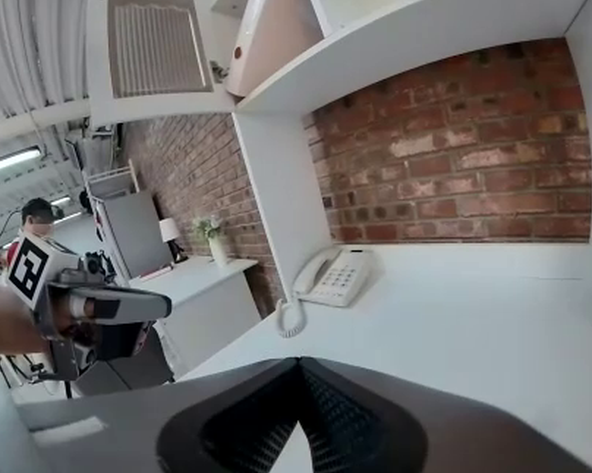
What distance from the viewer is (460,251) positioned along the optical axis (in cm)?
45.3

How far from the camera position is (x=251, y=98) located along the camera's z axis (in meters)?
0.440

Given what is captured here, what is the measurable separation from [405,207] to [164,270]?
1637mm

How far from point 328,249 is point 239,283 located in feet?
2.007

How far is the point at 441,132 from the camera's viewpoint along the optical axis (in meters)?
0.463

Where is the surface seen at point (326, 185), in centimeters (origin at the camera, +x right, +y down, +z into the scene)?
(10.3, -17.8, 75.5)

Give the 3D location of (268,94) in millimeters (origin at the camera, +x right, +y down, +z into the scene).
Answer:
(-60, -307, 438)

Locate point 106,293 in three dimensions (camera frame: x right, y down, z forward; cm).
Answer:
(-18.6, 5.3, 17.5)

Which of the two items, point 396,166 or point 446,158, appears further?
point 396,166

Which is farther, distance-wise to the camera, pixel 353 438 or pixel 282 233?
pixel 282 233

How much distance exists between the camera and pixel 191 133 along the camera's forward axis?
4.116 feet

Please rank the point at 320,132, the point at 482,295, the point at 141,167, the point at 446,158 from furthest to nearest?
the point at 141,167 > the point at 320,132 > the point at 446,158 > the point at 482,295

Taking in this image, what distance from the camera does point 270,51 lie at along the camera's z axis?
40.2cm

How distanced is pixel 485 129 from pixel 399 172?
24.5 centimetres

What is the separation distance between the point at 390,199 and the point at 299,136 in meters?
0.328

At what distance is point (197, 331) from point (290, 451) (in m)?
0.850

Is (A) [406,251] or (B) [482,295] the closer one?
(B) [482,295]

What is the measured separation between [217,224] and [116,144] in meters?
3.079

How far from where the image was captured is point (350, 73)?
1.353 ft

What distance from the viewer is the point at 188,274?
1.300 metres

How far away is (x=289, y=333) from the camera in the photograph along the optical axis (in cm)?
45.7

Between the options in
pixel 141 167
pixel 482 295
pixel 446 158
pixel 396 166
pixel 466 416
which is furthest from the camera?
pixel 141 167

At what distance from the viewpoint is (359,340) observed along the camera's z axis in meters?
0.379
